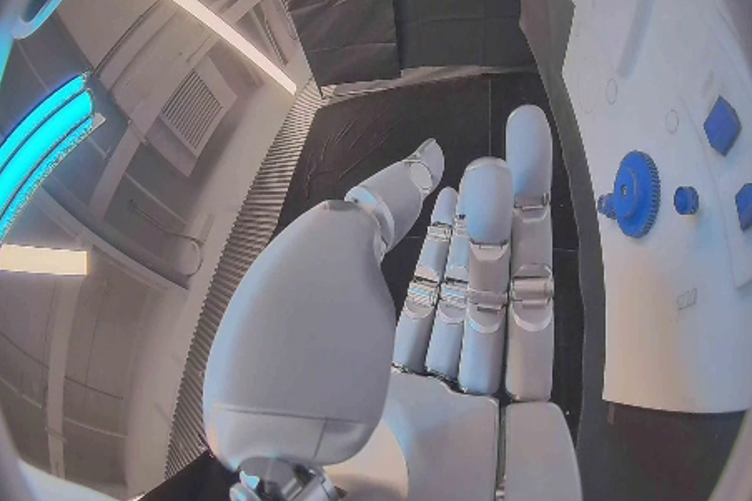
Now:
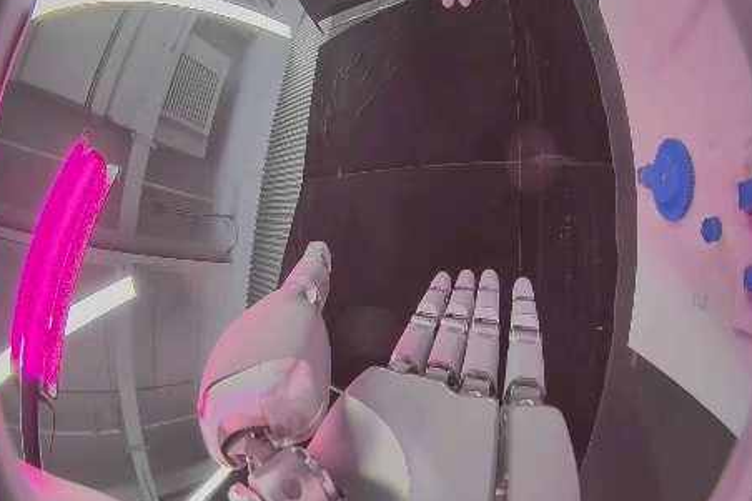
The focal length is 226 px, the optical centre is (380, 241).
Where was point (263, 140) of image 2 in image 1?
[247, 180]
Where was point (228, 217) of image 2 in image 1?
[197, 242]
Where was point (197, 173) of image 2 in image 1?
[177, 190]
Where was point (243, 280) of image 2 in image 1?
[196, 310]
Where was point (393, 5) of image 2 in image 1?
[388, 89]
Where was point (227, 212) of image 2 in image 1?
[196, 236]
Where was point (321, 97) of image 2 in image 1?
[309, 154]
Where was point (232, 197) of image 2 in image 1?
[205, 225]
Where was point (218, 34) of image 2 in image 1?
[231, 68]
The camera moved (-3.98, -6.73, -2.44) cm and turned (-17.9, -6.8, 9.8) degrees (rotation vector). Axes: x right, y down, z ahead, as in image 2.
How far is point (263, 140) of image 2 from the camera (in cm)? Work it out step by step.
Same point in image 1: (247, 180)
Lens distortion: too large to triangulate
Depth ≈ 137.9 cm
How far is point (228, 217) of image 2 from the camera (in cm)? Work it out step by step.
Same point in image 1: (197, 242)
Lens distortion: too large to triangulate
Depth ≈ 145.5 cm
